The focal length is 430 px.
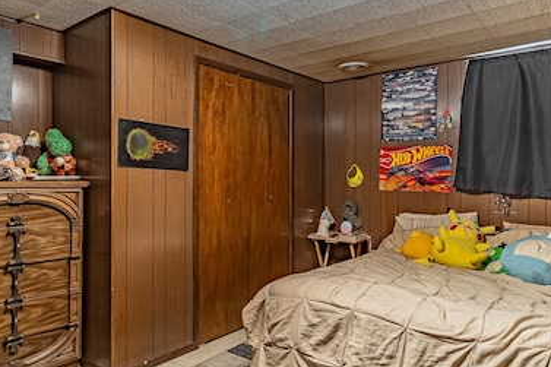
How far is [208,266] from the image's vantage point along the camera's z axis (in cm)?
320

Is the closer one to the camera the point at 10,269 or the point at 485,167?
the point at 10,269

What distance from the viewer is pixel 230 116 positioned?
3.41 metres

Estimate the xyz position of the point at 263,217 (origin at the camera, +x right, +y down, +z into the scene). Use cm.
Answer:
(-12, 29, 376)

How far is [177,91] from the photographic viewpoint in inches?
116

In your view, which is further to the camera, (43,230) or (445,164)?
(445,164)

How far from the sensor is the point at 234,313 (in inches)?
137

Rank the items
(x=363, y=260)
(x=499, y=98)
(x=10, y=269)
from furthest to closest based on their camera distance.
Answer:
(x=499, y=98), (x=363, y=260), (x=10, y=269)

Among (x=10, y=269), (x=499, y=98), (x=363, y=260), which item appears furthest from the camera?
(x=499, y=98)

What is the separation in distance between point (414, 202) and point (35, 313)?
3186 millimetres

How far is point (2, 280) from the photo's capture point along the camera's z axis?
2164 millimetres

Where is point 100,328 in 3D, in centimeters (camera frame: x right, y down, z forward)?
(-109, 90, 252)

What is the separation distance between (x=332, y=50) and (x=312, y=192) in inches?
56.2

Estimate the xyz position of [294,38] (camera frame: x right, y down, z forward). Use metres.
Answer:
(0.11, -1.02, 3.17)

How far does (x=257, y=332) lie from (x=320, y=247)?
76.4 inches

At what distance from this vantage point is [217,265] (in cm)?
329

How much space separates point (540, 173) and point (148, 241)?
289cm

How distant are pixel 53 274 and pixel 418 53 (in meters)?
3.13

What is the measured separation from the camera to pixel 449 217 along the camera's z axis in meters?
3.58

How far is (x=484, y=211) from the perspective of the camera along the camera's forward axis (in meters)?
3.78

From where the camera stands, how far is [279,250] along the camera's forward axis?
13.1 ft

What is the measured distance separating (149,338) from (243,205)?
129 centimetres

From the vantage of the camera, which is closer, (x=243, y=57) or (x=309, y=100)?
(x=243, y=57)
